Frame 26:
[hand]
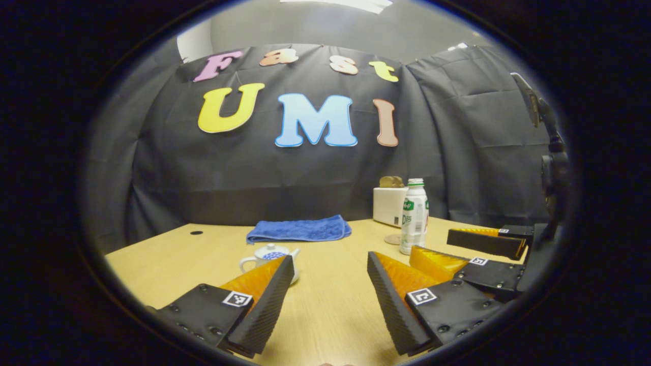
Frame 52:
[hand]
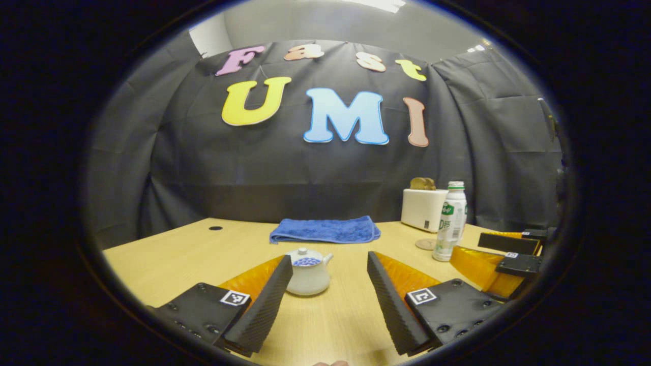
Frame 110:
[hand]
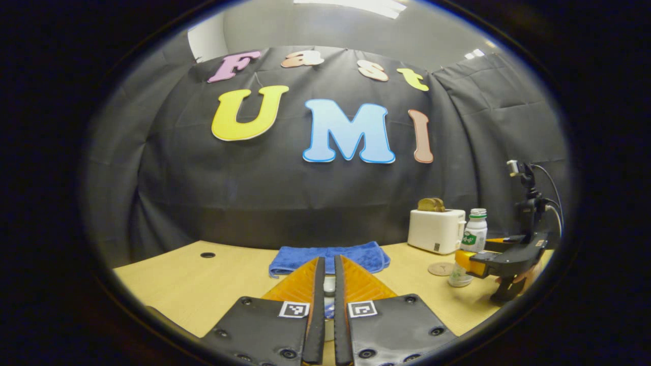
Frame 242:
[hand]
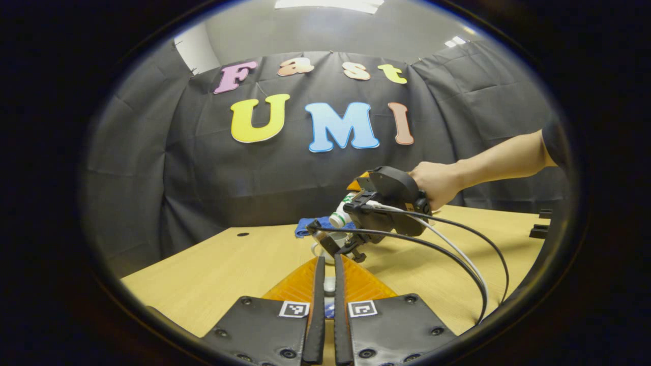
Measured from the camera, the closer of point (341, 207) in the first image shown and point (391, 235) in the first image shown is point (391, 235) in the first image shown.
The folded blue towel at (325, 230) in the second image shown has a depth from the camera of 492 mm.
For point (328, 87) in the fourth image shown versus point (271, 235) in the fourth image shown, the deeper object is point (328, 87) in the fourth image shown.
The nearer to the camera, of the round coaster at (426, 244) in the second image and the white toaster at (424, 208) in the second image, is the round coaster.
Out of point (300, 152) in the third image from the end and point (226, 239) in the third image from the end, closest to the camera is point (226, 239) in the third image from the end.
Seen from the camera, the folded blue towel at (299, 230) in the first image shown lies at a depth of 514 mm.
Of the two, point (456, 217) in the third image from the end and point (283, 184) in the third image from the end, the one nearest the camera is point (456, 217) in the third image from the end.
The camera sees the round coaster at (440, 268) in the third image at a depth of 321 mm.
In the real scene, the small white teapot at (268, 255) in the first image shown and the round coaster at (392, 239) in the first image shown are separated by 376 mm, point to point.
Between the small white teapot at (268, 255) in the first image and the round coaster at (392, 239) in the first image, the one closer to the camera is the small white teapot.
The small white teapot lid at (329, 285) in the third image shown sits 81 mm from the camera.
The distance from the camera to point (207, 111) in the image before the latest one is 522 mm.
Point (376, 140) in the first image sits 755 mm from the camera.
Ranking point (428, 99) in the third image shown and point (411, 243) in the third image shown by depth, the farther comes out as point (428, 99) in the third image shown.
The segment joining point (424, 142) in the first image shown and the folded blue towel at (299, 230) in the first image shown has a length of 824 mm.
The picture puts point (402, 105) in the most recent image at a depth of 840 mm.
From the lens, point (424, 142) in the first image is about 762 mm away.
